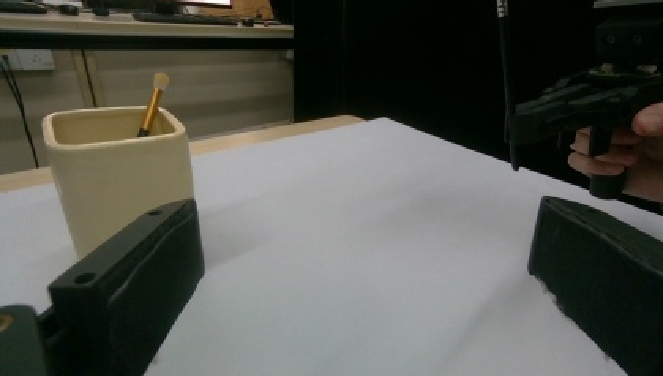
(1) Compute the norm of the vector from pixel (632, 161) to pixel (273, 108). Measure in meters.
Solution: 1.79
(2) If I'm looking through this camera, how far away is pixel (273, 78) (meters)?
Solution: 1.84
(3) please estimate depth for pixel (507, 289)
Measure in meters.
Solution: 0.29
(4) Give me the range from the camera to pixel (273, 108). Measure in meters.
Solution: 1.92
